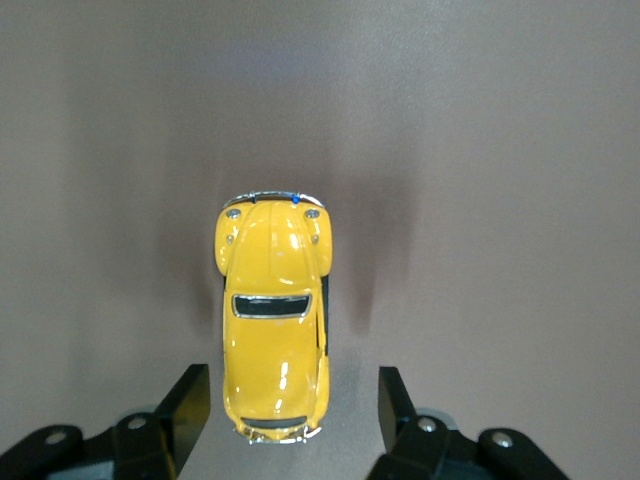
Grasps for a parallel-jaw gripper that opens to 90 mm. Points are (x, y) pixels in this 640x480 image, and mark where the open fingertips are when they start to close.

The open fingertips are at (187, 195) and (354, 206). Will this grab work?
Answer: No

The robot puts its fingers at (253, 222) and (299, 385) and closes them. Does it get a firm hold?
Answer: No

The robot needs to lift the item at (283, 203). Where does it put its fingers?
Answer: [[204, 312], [349, 310]]

